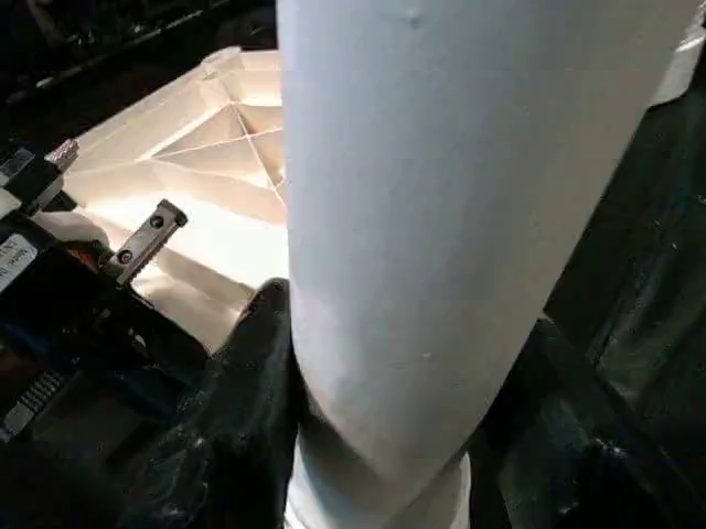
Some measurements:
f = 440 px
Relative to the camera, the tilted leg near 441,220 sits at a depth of 5 centimeters.
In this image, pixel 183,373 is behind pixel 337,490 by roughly 13 centimeters.
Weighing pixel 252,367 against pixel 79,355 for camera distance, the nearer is pixel 252,367.
